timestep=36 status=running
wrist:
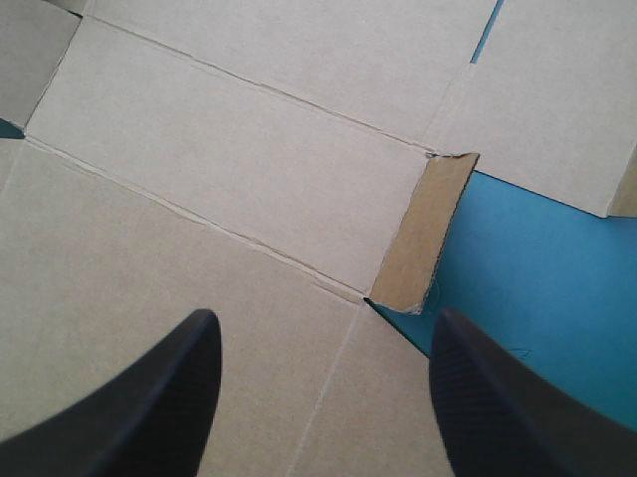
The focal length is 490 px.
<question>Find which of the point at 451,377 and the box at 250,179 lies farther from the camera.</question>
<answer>It's the box at 250,179.</answer>
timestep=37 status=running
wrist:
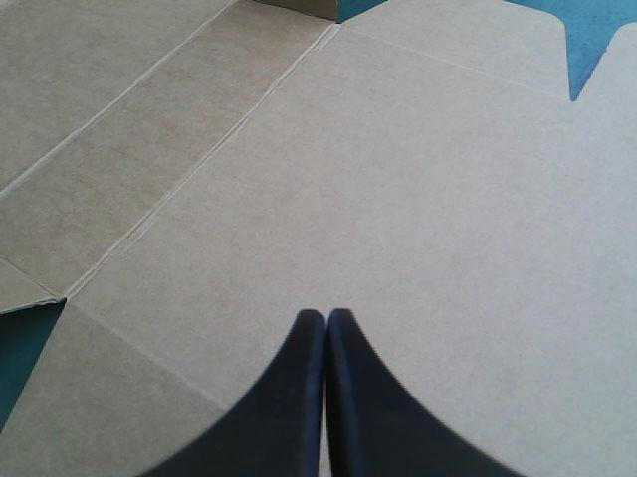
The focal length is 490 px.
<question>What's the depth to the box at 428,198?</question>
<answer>11.6 inches.</answer>
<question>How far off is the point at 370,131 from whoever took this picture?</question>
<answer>Somewhere near 12.9 inches.</answer>
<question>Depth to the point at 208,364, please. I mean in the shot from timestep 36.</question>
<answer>4.3 inches or so.</answer>
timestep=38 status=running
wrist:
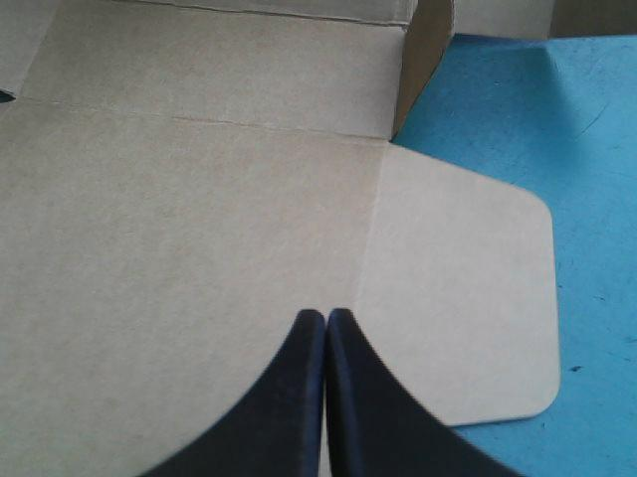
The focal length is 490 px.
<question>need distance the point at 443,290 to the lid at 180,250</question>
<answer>Approximately 5.8 inches.</answer>
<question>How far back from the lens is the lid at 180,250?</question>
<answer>It's 11.1 inches away.</answer>
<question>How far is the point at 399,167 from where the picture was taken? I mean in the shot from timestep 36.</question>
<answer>The point at 399,167 sits about 12.1 inches away.</answer>
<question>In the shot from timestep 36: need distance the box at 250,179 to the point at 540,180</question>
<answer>I'd say 7.1 inches.</answer>
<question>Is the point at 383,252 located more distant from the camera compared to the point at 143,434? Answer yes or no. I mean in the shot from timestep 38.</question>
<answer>yes</answer>
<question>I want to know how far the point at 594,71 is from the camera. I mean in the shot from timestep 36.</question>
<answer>I'd estimate 11.3 inches.</answer>
